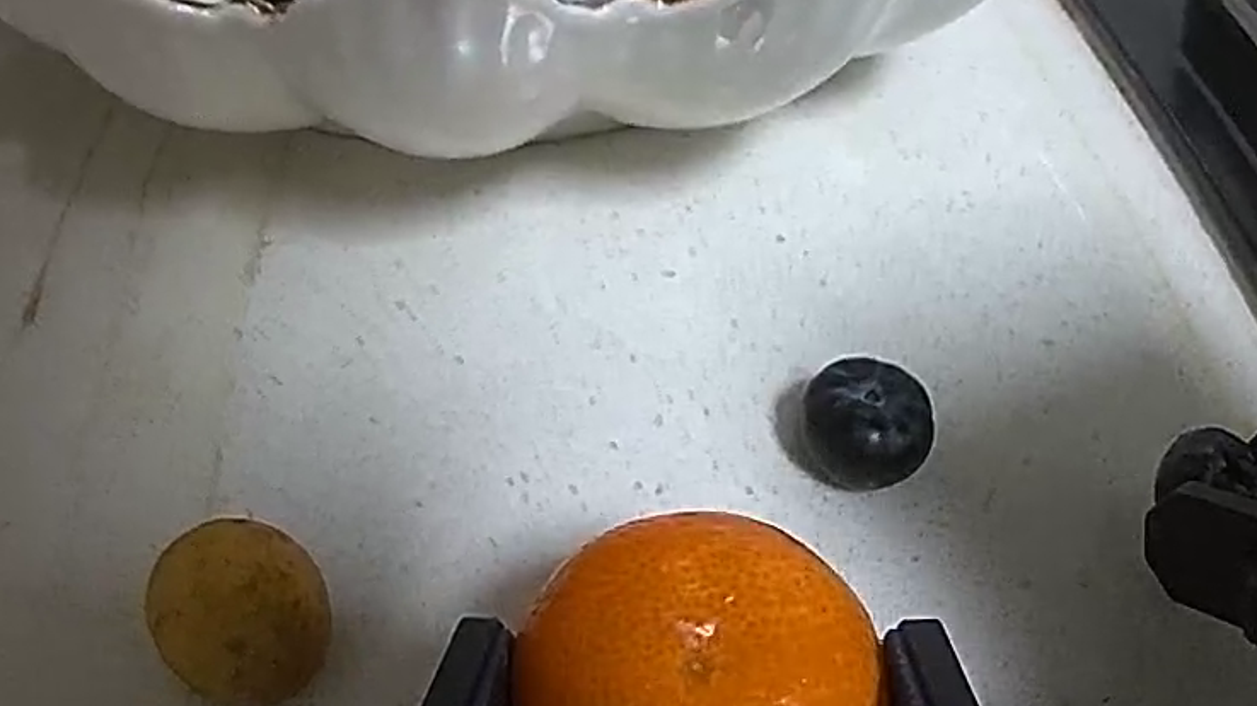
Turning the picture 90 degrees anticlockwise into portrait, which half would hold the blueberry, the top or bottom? top
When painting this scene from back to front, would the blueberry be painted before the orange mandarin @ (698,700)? yes
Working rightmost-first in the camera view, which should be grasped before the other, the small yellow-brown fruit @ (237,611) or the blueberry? the blueberry
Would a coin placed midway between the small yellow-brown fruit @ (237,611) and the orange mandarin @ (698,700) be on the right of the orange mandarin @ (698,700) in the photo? no
